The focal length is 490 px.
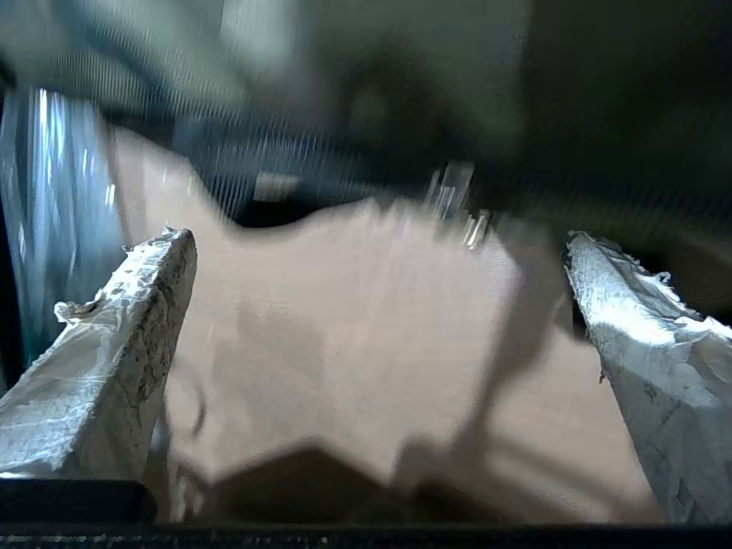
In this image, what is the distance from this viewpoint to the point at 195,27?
12.4 cm

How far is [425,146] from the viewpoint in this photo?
4.32 inches

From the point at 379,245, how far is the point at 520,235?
0.089m

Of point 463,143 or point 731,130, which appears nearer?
point 731,130

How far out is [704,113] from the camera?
82mm

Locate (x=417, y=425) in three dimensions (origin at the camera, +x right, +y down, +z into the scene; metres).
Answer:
(0.035, 0.102, 0.335)

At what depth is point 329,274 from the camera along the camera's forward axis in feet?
1.148

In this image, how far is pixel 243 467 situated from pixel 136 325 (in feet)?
1.422

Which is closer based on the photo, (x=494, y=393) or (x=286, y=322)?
(x=494, y=393)

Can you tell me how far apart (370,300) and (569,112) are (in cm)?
24.9

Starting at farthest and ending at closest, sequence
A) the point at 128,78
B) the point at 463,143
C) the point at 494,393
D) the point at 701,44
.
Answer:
the point at 494,393, the point at 128,78, the point at 463,143, the point at 701,44

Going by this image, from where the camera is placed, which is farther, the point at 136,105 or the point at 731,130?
the point at 136,105

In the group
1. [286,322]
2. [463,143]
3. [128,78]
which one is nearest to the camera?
[463,143]

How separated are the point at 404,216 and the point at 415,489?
192 mm

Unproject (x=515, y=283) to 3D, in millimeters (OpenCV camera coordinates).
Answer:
(81, 5, 273)

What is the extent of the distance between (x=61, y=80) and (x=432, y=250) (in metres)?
0.203

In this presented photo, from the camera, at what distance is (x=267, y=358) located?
41.1 cm

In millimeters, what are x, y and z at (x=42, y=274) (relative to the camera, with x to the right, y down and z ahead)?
(-322, 0, 474)

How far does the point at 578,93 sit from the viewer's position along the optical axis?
89mm

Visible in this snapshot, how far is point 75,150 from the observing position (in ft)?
1.487

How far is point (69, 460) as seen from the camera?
63 mm

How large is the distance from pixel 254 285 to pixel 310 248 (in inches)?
2.87

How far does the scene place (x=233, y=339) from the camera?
0.431 m
